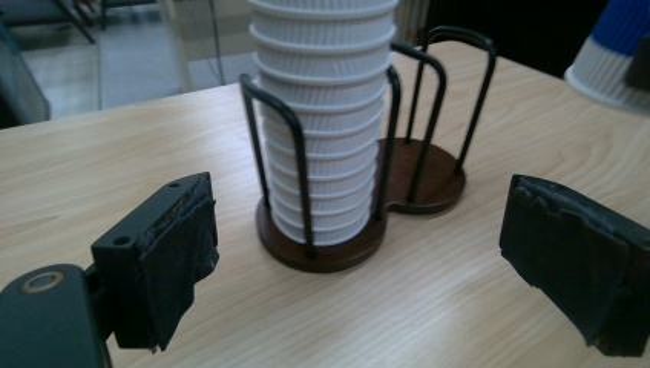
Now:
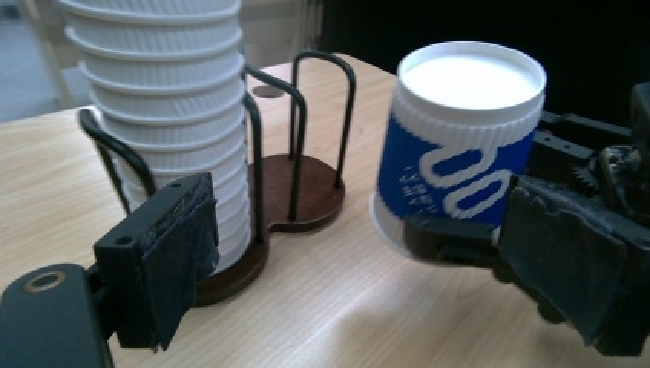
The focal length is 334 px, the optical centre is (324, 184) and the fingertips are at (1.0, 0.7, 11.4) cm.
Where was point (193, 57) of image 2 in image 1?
[359, 16]
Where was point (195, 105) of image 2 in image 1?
[351, 66]
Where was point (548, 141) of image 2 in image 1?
out of view
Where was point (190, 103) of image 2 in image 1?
[348, 64]
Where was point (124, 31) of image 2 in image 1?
out of view
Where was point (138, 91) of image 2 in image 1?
[303, 50]
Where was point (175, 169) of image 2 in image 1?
[321, 131]
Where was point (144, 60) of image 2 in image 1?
[315, 19]
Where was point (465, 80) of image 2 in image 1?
out of view
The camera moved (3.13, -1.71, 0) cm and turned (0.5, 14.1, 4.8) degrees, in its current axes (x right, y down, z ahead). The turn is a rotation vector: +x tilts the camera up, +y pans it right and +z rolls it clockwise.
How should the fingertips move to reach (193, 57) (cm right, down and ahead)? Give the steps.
Same point in image 1: (359, 16)
Lens distortion: small
With the camera's turn undone = (359, 16) rotated by (-0.5, -14.1, -4.8) degrees = (262, 19)
Parallax in x = 262 - 193 = 69 px
Pixels from centre = 262 - 324 = -62 px
Depth = (focal length * move right - pixels from centre * move ahead) / parallax = (334 * 3.13 - (-62) * 0) / 69 = (1045.42 - 0) / 69 = 1045.42 / 69 = 15.2 cm
Right of the camera = (x - centre x) * depth / focal length = (193 - 324) * 15.2 / 334 = -6.0 cm
Down from the camera = (y - centre y) * depth / focal length = (57 - 184) * 15.2 / 334 = -5.8 cm
From the fingertips = (right, down, depth) - fingertips = (-6.0, -5.8, 15.2) - (1.0, 0.7, 11.4) = (-7.0, -6.5, 3.8) cm
Would the fingertips close on that exact spot? no
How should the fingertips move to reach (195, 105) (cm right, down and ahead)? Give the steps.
Same point in image 1: (351, 66)
Lens distortion: small
With the camera's turn undone = (351, 66) rotated by (-0.5, -14.1, -4.8) degrees = (258, 69)
Parallax in x = 258 - 195 = 63 px
Pixels from centre = 258 - 324 = -66 px
Depth = (focal length * move right - pixels from centre * move ahead) / parallax = (334 * 3.13 - (-66) * 0) / 63 = (1045.42 - 0) / 63 = 1045.42 / 63 = 16.6 cm
Right of the camera = (x - centre x) * depth / focal length = (195 - 324) * 16.6 / 334 = -6.4 cm
Down from the camera = (y - centre y) * depth / focal length = (105 - 184) * 16.6 / 334 = -3.9 cm
From the fingertips = (right, down, depth) - fingertips = (-6.4, -3.9, 16.6) - (1.0, 0.7, 11.4) = (-7.4, -4.6, 5.2) cm
Would the fingertips close on that exact spot? no
